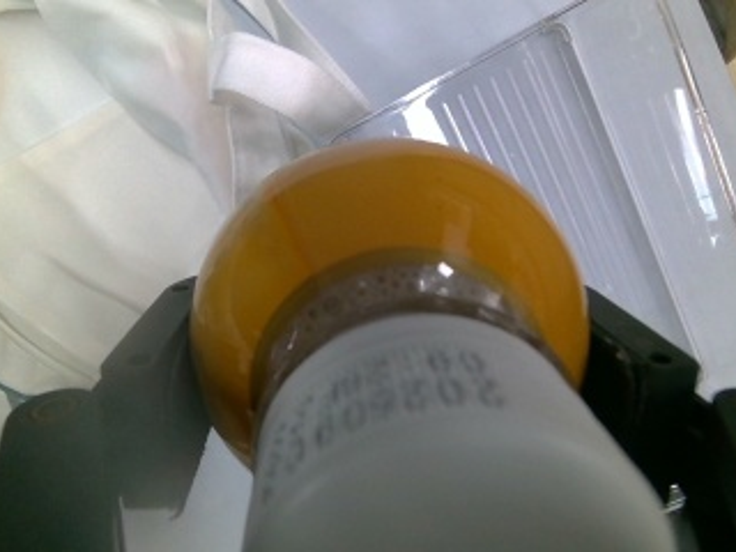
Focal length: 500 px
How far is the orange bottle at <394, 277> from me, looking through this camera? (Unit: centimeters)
6.9 cm.
